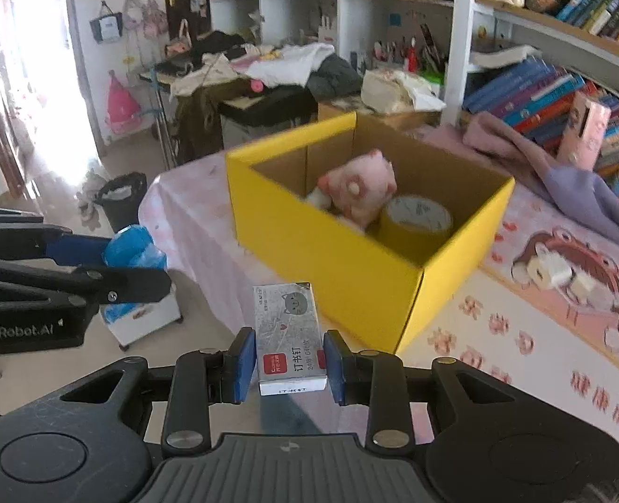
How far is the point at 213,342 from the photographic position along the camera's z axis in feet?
3.722

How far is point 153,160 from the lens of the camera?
2.116 metres

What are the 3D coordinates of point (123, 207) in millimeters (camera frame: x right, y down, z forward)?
(-792, -190, 1345)

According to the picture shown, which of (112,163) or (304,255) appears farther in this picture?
(112,163)

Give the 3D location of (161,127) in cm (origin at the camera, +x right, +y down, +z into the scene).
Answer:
(-53.9, -46.3, 115.8)

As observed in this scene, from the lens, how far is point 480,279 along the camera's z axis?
0.384m

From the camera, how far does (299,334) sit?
13.9 centimetres

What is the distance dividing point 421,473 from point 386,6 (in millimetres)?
1229

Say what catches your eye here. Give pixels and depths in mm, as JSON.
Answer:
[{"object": "small grey staple box", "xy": [289, 341], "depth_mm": 137}, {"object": "black waste bin", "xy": [121, 197], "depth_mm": 1315}, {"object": "tape roll", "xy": [417, 221], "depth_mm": 397}, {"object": "pink checked cloth", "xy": [187, 219], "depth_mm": 485}, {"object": "cartoon mat", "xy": [581, 317], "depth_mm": 336}, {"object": "bright doorway", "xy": [36, 82], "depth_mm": 2087}]

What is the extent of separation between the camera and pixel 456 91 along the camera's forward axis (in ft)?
2.169

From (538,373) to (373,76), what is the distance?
0.584m

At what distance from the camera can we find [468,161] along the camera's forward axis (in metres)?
0.368

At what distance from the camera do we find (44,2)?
159.8 cm

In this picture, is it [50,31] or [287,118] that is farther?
[50,31]

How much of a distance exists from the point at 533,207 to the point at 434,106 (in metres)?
0.262

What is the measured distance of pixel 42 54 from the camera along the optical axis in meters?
1.896

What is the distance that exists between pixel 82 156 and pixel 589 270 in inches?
121.44

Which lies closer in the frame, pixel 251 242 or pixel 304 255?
pixel 304 255
